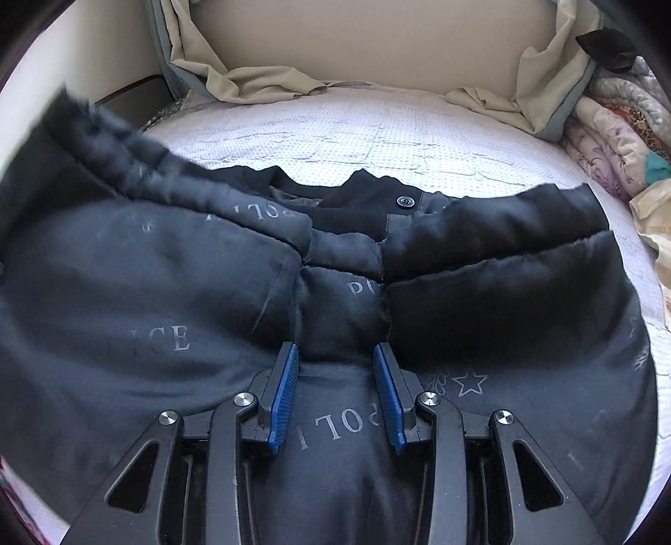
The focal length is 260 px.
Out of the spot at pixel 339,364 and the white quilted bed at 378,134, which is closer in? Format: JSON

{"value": "spot at pixel 339,364"}

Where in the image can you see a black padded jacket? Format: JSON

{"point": [503, 302]}

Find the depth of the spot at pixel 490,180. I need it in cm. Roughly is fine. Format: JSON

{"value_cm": 30}

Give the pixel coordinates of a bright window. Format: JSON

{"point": null}

